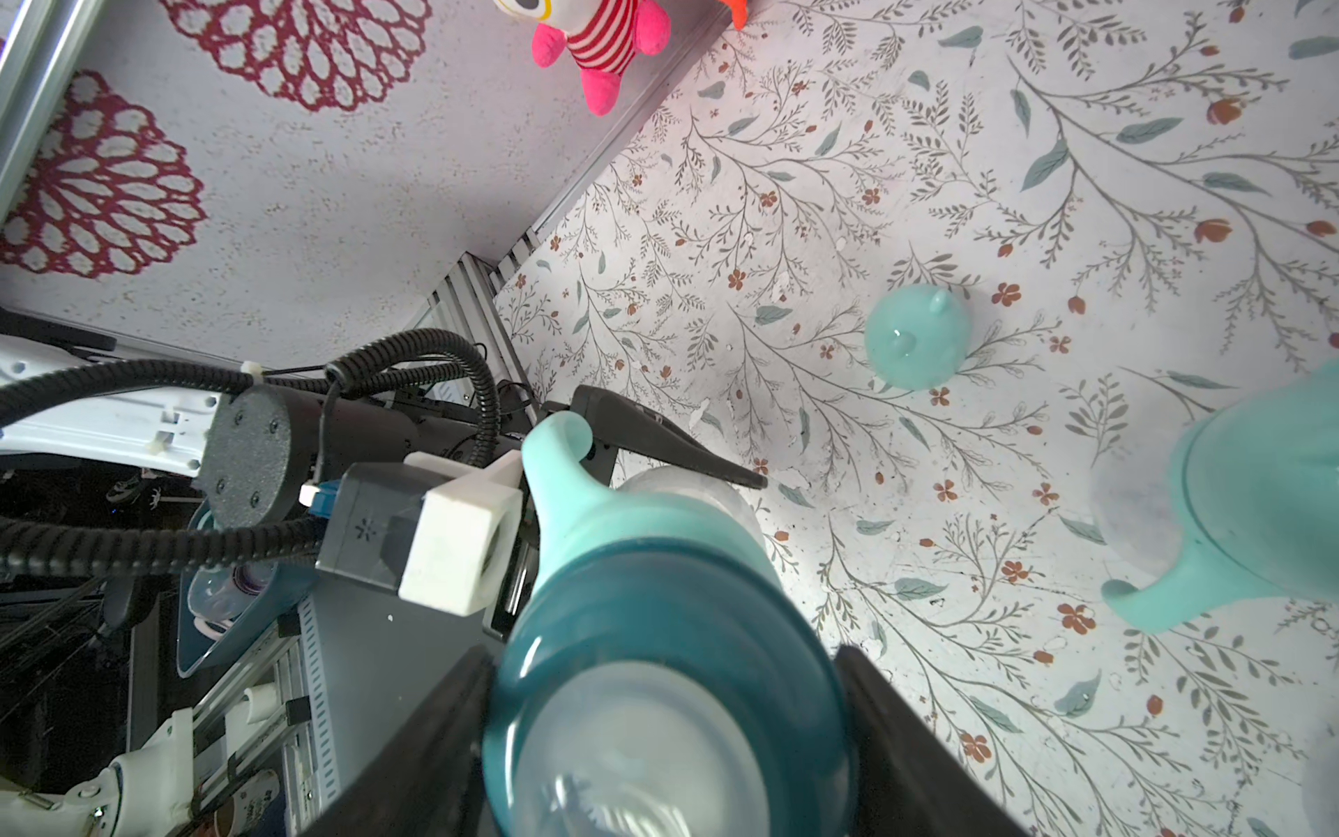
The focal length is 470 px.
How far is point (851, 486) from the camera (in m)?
0.355
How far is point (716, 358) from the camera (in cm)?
43.3
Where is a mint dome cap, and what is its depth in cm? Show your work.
Location: (916, 345)
Opposite edges: (910, 284), (925, 389)
Span in pixels = sqrt((925 - 910)^2 + (389 - 284)^2) = 106 px
True span: about 6.8 cm
Distance from the camera = focal length * true span / span in pixels = 470 * 6.8 / 106 = 30.2 cm
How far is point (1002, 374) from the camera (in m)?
0.322
